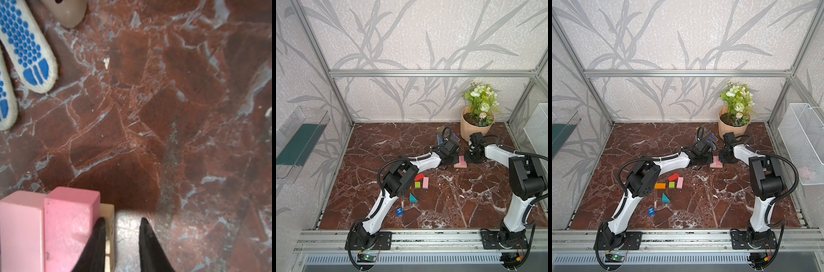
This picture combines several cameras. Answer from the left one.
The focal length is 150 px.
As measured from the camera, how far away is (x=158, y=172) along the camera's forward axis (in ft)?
0.346

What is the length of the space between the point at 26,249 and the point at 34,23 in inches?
5.14

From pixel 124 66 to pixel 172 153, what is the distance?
0.201 feet

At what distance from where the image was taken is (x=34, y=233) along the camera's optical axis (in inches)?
3.24

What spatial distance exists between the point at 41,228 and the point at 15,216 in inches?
0.68

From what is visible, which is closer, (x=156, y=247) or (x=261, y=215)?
(x=156, y=247)

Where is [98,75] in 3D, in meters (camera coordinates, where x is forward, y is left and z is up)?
(0.101, 0.026, 0.038)

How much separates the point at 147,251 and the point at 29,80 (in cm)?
11.7

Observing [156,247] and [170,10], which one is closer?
[156,247]

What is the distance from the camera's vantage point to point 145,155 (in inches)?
4.13

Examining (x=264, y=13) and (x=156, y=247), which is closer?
(x=156, y=247)

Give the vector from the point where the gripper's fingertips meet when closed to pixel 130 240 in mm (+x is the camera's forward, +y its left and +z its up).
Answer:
(18, -6, -20)

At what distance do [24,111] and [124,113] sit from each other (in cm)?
7.4

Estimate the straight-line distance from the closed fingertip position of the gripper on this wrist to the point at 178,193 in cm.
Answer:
4.4

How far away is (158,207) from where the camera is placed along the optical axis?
0.108 meters

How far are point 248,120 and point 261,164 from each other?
2.6cm

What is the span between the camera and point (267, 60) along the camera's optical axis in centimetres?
9.6

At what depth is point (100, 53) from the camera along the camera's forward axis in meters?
0.100

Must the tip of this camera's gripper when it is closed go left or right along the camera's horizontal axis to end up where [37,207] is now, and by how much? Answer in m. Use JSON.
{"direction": "left", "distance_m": 0.045}

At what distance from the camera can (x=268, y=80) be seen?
9.7cm

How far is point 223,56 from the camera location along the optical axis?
9.7 cm

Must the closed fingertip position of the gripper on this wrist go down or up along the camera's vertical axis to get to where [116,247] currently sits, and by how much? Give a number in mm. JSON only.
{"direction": "down", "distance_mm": 26}

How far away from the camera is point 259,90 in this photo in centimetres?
9.8

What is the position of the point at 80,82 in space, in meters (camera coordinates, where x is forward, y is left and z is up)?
(0.102, 0.038, 0.034)

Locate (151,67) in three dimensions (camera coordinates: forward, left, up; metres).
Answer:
(0.099, -0.009, 0.040)
